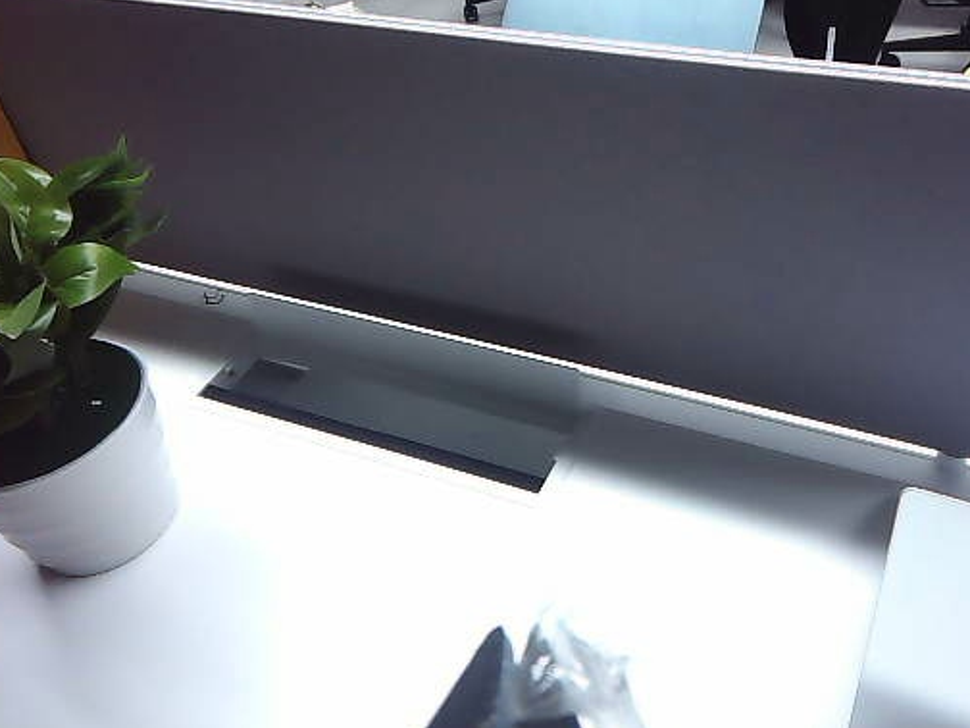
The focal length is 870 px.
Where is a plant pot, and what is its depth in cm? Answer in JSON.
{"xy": [77, 490], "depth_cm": 63.8}
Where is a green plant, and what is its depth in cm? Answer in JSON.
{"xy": [52, 235], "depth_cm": 56.8}
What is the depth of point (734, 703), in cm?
60.2
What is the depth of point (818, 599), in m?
0.659
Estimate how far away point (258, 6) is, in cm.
73.1
